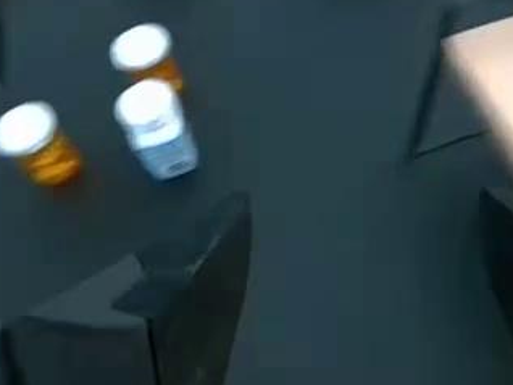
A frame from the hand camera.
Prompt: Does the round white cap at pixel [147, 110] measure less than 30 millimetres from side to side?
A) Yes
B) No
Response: B

